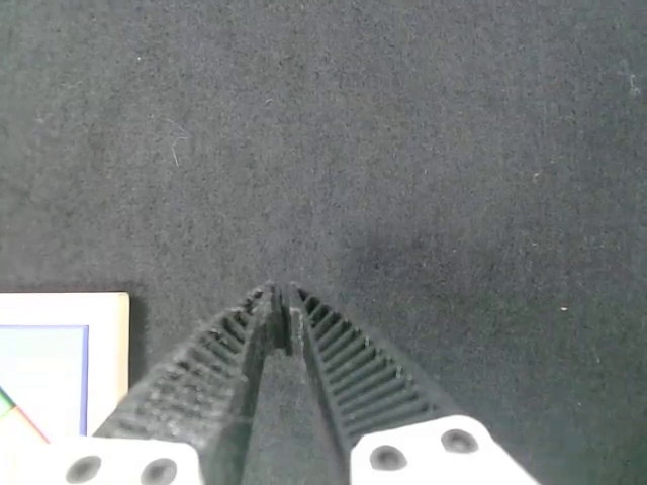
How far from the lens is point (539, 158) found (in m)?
0.160

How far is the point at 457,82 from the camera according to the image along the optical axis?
16.4 cm

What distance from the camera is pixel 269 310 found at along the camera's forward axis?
12.1 centimetres

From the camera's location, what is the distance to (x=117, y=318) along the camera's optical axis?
0.153 m

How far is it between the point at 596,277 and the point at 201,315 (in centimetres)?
13.5

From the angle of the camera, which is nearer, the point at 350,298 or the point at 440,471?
the point at 440,471

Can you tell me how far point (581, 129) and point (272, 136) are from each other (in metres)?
0.108

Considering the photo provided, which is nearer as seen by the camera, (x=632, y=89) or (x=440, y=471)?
(x=440, y=471)

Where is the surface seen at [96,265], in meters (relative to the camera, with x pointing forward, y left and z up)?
(0.161, 0.077, -0.011)

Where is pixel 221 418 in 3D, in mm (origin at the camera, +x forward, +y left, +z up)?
(83, 17, -33)

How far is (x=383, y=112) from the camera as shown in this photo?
0.163 metres

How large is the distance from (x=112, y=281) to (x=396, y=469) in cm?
12.2

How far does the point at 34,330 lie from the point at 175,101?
0.300 ft

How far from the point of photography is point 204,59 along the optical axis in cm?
16.8

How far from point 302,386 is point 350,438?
3.00 inches

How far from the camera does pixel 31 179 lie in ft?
0.542

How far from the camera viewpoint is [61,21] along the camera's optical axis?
171 millimetres

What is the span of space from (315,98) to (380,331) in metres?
0.085

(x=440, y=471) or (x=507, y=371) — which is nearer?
(x=440, y=471)

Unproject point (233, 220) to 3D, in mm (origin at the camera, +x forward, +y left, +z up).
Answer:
(161, 30, 5)

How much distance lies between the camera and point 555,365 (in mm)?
154
